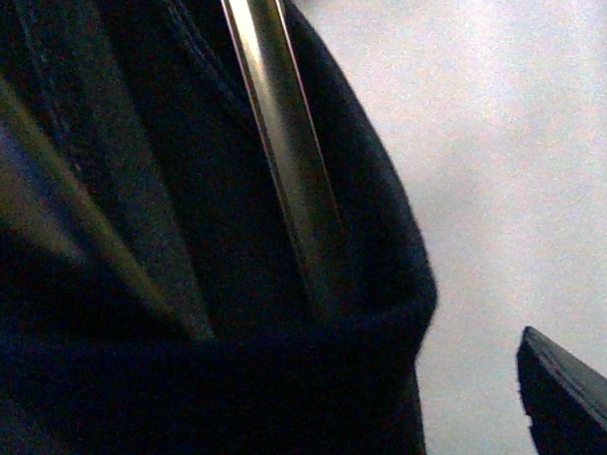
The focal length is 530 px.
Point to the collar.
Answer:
(288, 366)

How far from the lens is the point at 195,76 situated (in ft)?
0.358

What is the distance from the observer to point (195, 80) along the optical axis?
10.9 cm

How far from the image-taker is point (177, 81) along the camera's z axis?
11.0 centimetres

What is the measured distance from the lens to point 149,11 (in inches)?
4.28

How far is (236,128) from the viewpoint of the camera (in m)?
0.108

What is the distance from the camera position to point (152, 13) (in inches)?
4.28

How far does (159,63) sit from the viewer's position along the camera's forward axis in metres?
0.110
